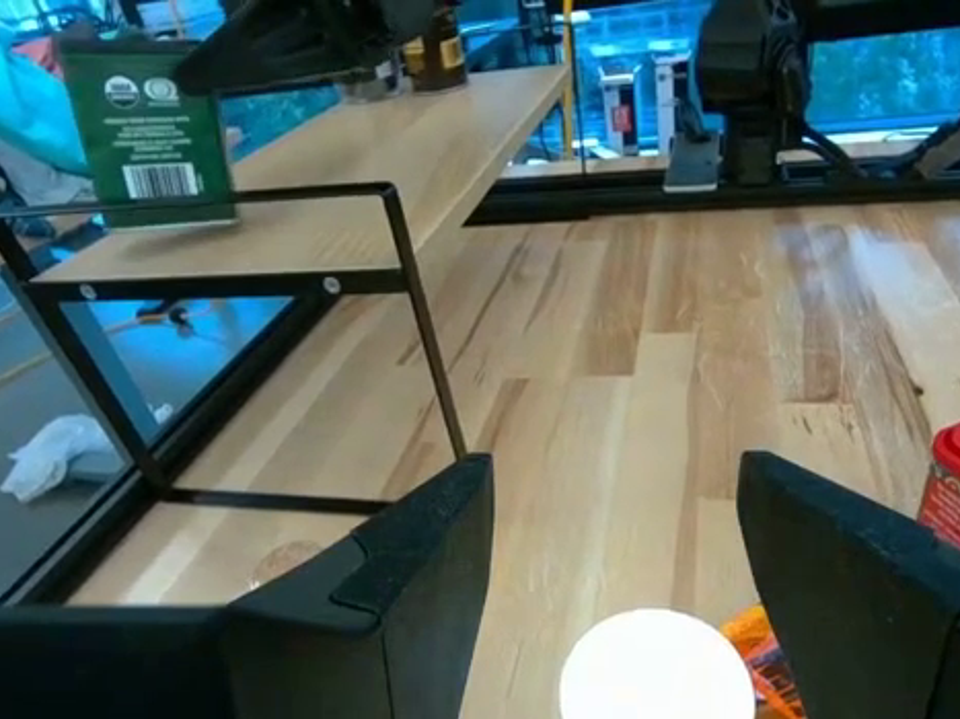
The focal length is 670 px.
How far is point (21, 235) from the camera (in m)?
0.294
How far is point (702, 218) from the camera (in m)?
0.636
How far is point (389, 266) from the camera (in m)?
0.258
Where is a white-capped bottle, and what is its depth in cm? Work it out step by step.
Location: (658, 674)
Edges: (562, 673), (749, 673)
Size in the image = 749 - 562 = 187 px
Physical size ≈ 4.3 cm
Depth = focal length · physical size / size in the image = 670 · 4.3 / 187 = 15.4 cm
